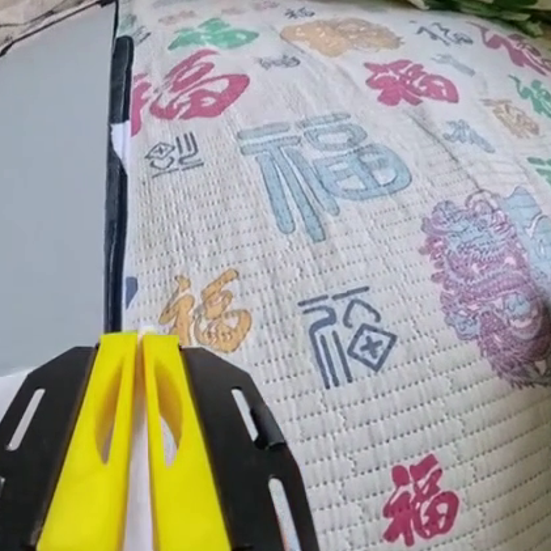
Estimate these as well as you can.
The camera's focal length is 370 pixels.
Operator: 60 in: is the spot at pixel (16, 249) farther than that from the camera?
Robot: no
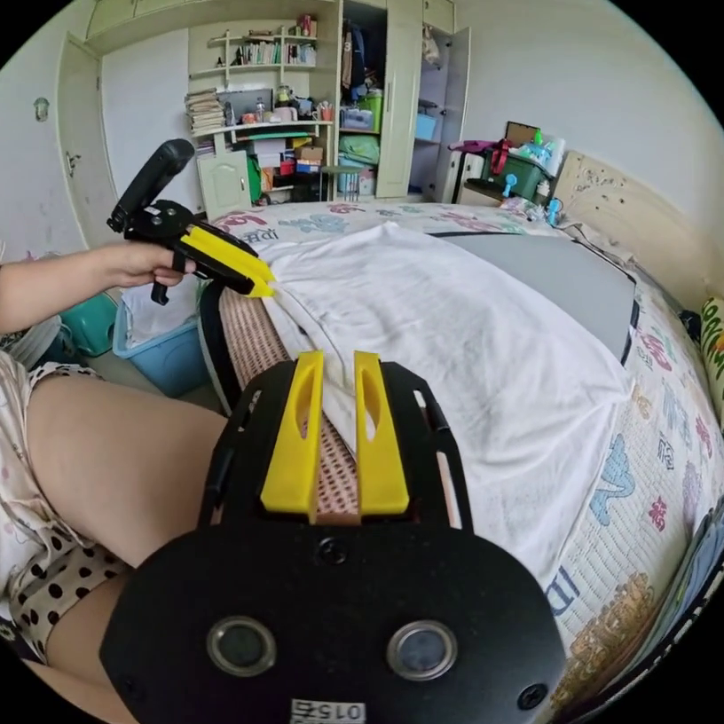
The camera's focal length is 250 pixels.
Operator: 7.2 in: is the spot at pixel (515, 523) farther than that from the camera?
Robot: yes
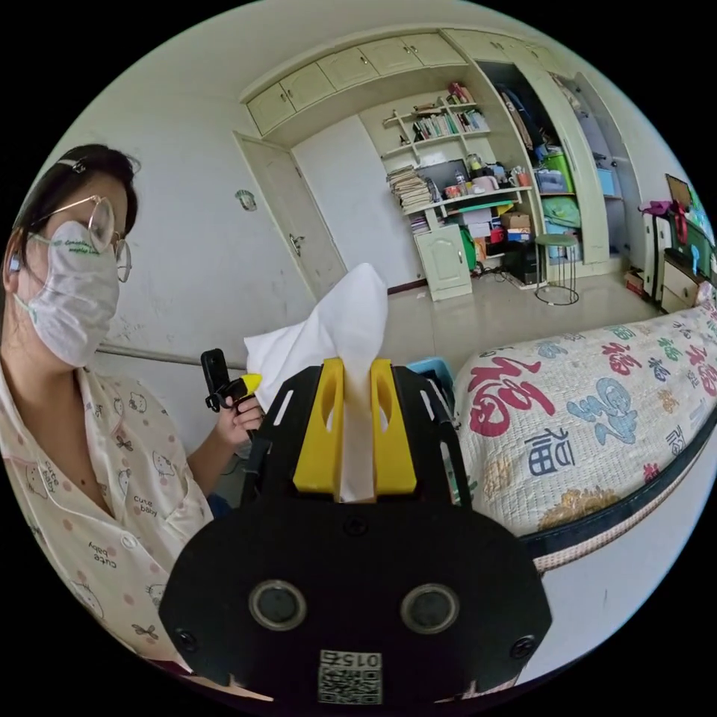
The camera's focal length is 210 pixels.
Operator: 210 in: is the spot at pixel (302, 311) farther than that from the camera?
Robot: no
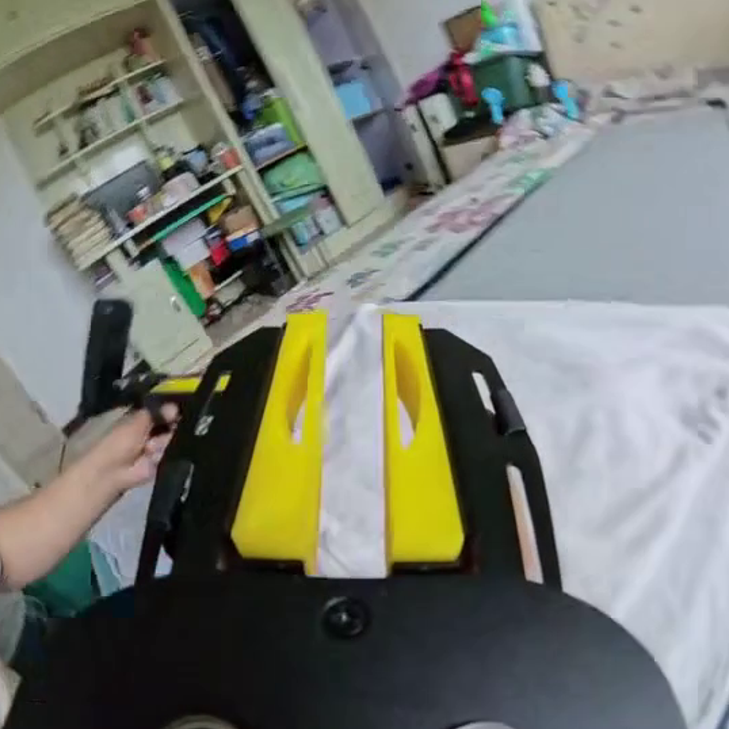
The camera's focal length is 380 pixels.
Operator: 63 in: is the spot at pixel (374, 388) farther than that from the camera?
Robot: no
